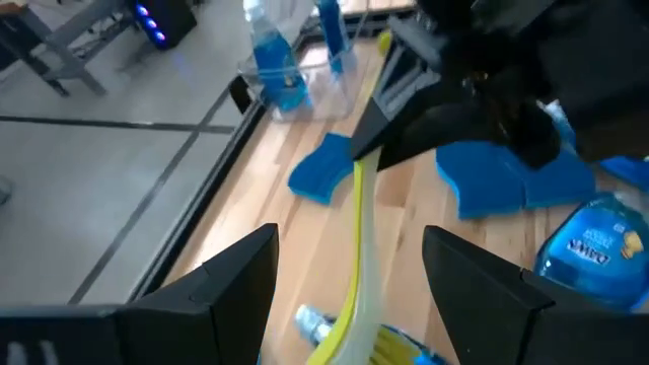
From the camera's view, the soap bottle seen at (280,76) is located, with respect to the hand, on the left.
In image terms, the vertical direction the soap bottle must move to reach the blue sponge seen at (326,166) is down.
